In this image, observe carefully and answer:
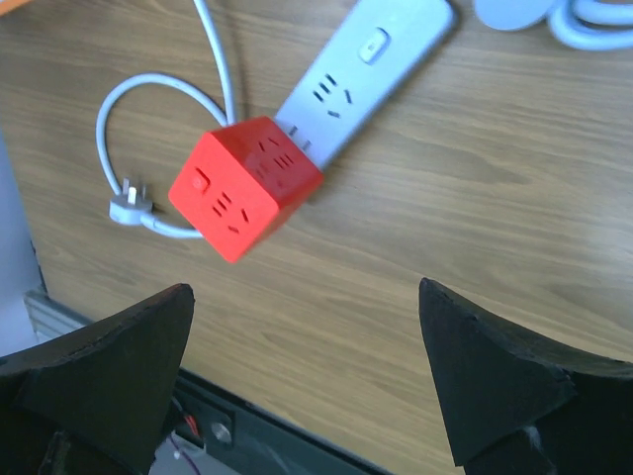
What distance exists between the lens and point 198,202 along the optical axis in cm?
23.1

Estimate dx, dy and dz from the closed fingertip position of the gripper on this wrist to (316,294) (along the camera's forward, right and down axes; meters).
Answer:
(0.187, 0.004, 0.027)

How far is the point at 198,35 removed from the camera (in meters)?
0.289

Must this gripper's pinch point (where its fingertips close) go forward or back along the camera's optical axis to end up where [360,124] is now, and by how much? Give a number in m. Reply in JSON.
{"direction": "forward", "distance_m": 0.084}

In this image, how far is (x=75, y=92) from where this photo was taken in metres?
0.375

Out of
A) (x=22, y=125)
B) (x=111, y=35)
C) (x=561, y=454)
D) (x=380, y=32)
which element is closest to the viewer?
(x=561, y=454)

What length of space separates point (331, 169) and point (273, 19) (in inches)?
4.21

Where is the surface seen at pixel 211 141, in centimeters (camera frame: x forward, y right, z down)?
(21.1, -5.8, -5.4)

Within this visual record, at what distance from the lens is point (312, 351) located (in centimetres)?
36.7

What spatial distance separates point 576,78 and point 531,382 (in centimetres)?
19.1

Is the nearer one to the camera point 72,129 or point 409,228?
point 409,228

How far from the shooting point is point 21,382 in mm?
64

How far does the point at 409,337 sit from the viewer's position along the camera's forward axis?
310 millimetres

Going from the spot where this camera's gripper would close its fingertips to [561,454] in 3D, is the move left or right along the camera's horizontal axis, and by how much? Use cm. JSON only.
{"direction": "right", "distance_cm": 4.6}

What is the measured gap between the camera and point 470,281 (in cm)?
26.8

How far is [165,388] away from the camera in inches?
4.82

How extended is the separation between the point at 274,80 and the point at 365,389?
271 mm

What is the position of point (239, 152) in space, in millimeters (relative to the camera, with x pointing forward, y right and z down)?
(213, -43, -48)

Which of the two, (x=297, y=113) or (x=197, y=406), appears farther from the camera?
(x=197, y=406)

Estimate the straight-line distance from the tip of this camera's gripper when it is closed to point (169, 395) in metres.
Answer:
0.058

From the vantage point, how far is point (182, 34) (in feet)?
0.967

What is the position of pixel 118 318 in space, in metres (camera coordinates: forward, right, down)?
(0.106, -0.054, 0.021)

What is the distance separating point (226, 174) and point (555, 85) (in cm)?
18.1

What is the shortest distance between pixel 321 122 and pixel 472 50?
0.093 meters

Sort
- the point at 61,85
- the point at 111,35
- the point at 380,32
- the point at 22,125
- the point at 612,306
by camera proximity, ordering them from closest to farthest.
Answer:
the point at 380,32
the point at 612,306
the point at 111,35
the point at 61,85
the point at 22,125

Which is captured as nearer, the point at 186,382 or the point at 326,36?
the point at 326,36

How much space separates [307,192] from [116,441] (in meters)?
0.175
